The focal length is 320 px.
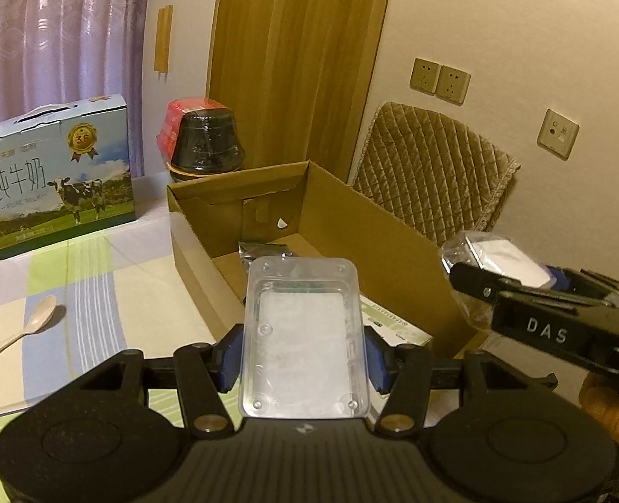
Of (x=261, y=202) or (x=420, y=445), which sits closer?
(x=420, y=445)

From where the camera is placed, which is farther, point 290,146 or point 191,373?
point 290,146

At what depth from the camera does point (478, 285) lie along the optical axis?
6.79 inches

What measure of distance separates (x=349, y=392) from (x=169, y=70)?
972 millimetres

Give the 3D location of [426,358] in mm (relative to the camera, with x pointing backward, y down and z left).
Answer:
(-90, 33, -36)

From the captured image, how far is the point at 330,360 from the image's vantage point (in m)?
0.123

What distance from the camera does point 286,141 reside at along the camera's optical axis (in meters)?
0.803

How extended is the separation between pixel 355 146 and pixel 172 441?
1017 mm

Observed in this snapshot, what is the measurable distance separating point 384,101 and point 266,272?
0.858m

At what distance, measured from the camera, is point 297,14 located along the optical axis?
0.589 meters

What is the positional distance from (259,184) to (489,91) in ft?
1.977

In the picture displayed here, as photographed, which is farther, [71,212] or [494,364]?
[71,212]

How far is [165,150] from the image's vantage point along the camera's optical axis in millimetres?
481

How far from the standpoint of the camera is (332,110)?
0.835 meters

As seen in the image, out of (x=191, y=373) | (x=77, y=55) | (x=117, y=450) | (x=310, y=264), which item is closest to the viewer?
(x=117, y=450)

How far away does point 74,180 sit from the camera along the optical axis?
37.3 cm

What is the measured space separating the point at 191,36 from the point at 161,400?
29.95 inches

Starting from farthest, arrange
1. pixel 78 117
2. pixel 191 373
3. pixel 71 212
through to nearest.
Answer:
pixel 71 212
pixel 78 117
pixel 191 373

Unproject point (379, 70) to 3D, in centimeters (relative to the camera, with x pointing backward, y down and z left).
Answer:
(-81.7, -53.3, -20.6)

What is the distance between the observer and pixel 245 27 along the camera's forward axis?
54.5 cm

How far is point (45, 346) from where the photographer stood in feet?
0.881

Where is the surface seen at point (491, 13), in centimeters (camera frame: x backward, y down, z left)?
(-50.5, -56.7, -43.5)

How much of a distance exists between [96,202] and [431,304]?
0.498 meters
